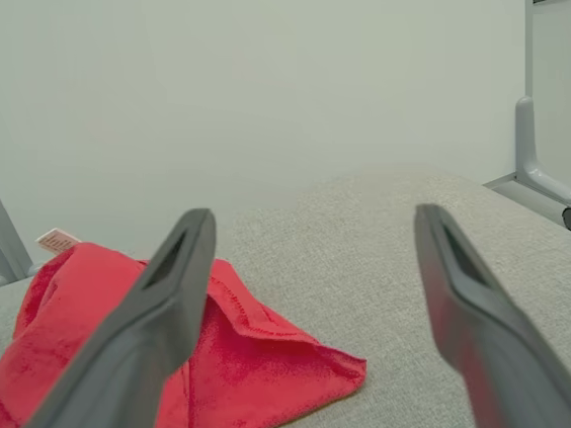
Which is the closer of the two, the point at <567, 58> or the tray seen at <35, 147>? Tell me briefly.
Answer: This photo doesn't show any tray.
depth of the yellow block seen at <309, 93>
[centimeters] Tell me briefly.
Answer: I don't see the yellow block anywhere in the frame.
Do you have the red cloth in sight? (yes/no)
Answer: Yes.
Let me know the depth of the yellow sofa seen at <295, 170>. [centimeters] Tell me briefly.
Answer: This photo doesn't show any yellow sofa.
